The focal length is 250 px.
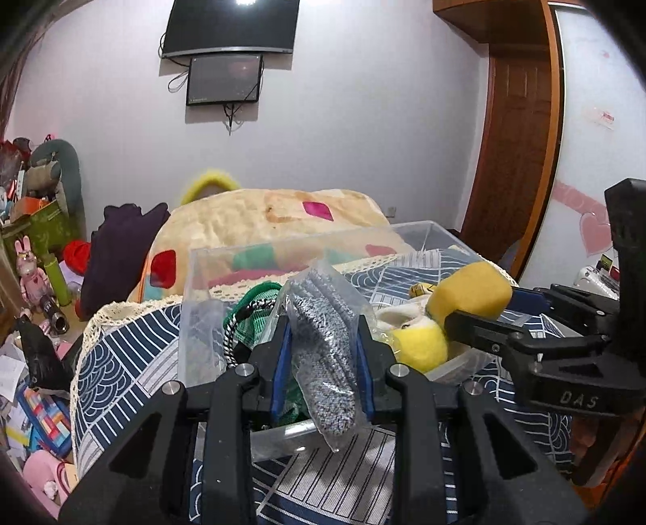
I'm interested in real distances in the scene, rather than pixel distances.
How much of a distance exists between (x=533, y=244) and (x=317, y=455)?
1461mm

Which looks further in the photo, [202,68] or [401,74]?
[401,74]

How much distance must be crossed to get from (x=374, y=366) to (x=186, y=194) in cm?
147.5

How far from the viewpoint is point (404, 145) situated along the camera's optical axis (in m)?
1.607

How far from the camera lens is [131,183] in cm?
107.3

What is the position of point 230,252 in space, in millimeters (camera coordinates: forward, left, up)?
(204, 80, 8)

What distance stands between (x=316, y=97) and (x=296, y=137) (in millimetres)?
280

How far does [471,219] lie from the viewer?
79.98 inches

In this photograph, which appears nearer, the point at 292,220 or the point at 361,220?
the point at 292,220

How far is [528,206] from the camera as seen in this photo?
1405mm

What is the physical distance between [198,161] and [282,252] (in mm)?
1300

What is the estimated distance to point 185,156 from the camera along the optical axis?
114.8cm

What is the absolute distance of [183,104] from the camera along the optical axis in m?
0.988

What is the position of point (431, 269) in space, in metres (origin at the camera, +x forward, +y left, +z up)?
(0.280, -0.131, -0.010)

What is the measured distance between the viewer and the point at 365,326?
10.7cm

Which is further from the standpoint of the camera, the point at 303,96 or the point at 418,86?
the point at 418,86

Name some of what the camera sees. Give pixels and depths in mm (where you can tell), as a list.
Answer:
- yellow soft ball (422, 343): 128 mm
- clear plastic bin (226, 259)
- beige quilt (267, 218): 629 mm
- wooden door (517, 154): 1406 mm

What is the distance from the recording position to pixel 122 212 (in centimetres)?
56.1
